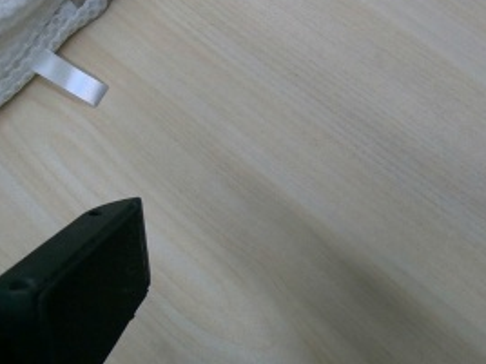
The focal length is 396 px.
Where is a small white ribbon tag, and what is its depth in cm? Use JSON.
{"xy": [71, 75], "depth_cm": 16.7}
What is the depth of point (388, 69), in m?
0.156
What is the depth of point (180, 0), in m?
0.169
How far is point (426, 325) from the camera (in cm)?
14.0
